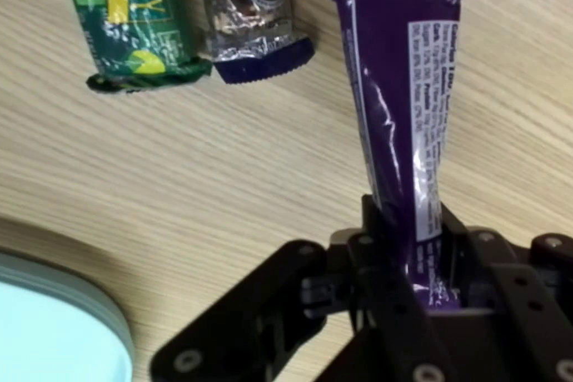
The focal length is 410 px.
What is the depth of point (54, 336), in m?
0.273
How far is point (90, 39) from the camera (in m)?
0.157
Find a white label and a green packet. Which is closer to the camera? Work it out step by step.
White label: at (431, 33), depth ≈ 11.1 cm
Green packet: at (131, 13), depth ≈ 15.1 cm
Comparison: 11.1 < 15.1
Closer: white label
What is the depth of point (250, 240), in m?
0.245
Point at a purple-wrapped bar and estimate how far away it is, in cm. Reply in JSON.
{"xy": [398, 15], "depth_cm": 10.9}
